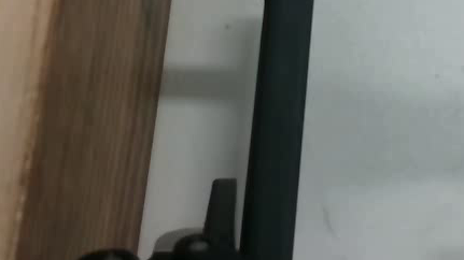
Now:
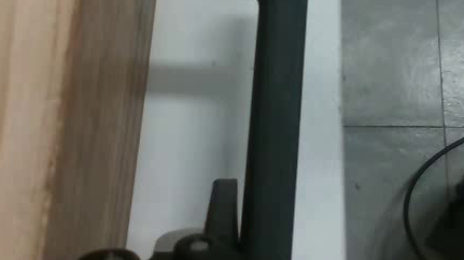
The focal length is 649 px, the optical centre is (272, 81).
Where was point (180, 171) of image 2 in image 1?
[408, 188]
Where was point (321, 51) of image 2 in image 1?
out of view
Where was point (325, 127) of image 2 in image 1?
out of view
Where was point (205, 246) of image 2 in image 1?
on the gripper
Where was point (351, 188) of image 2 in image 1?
out of view
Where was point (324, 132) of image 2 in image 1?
out of view
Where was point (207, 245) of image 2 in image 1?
on the gripper
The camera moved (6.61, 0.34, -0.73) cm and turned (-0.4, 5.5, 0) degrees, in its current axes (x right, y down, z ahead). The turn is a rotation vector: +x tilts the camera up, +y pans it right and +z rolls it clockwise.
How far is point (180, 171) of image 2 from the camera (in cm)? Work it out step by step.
In image 1: (408, 188)
Lens distortion: small
Corrected for the turn = (408, 188) rotated by (0.4, -5.5, 0) degrees = (344, 182)
Shift in x = 344 - 180 = 164 px
Pixels from centre = 344 - 272 = 72 px
Depth = (focal length × move right - pixels from centre × move ahead) / shift = (649 × 6.61 - 72 × (-0.73)) / 164 = (4289.89 - (-52.56)) / 164 = 4342.45 / 164 = 26.5 cm
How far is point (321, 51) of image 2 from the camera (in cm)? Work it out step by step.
In image 1: out of view, so can't triangulate
Depth ≈ 28.0 cm
